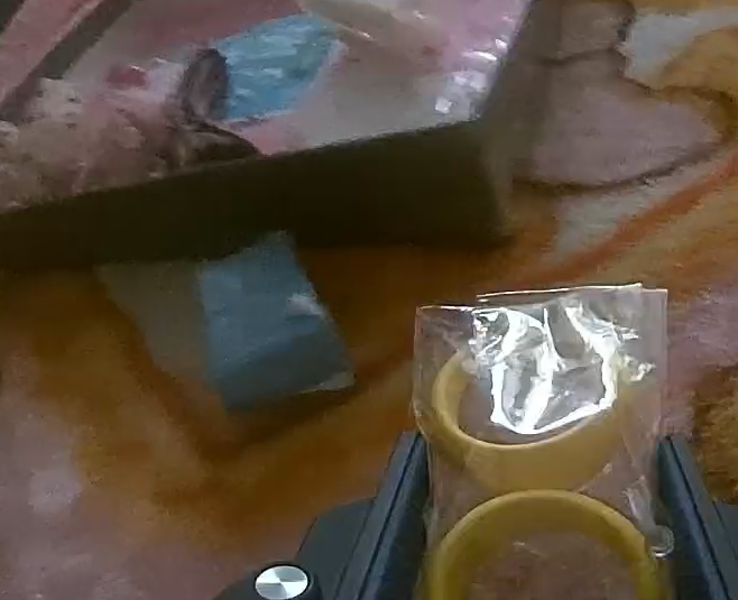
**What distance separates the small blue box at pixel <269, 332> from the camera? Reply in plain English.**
Approximately 157 mm.

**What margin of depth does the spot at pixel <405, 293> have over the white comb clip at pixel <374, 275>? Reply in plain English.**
I can't find the white comb clip in this picture.

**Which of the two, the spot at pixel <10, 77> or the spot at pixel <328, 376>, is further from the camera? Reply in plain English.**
The more distant is the spot at pixel <10, 77>.

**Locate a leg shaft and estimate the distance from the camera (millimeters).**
This photo doesn't show any leg shaft.

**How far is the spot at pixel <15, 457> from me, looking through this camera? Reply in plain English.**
Approximately 202 mm.

